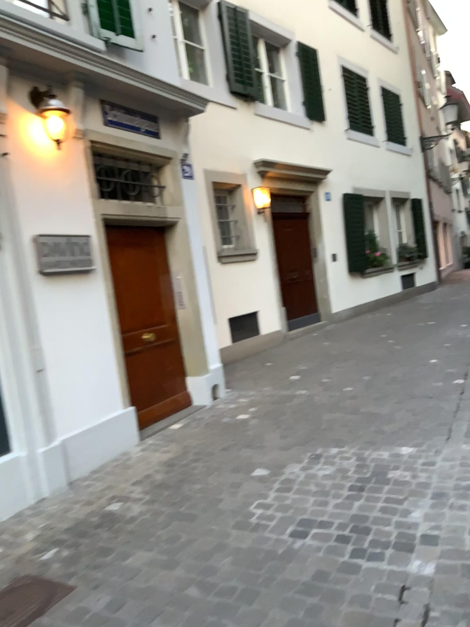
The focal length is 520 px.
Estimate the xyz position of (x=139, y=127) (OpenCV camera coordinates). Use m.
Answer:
(-0.86, -1.63, 4.76)

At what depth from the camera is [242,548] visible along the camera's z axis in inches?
100

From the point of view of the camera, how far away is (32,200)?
3662mm

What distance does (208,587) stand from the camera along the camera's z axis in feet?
7.45

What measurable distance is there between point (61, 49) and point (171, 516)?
3.21 m

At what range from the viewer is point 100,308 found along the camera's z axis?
4.22 meters

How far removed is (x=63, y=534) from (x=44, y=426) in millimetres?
882

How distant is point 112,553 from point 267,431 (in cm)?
183

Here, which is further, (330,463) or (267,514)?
(330,463)

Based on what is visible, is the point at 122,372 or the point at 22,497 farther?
the point at 122,372

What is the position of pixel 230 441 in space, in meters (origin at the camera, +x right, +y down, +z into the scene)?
(-0.03, 1.05, 4.11)

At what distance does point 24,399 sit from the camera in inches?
138

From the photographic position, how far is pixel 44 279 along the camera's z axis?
368 cm

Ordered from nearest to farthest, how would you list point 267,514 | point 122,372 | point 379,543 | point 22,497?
1. point 379,543
2. point 267,514
3. point 22,497
4. point 122,372

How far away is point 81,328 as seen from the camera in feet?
13.1

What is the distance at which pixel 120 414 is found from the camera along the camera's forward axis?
427cm

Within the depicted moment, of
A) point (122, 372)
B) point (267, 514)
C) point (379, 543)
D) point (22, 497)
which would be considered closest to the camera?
point (379, 543)

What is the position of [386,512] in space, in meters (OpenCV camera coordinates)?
(0.80, 1.07, 2.73)

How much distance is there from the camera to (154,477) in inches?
140

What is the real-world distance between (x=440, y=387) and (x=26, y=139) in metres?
4.03

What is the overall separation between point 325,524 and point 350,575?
17.7 inches

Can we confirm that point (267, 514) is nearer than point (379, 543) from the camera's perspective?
No

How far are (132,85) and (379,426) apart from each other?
134 inches
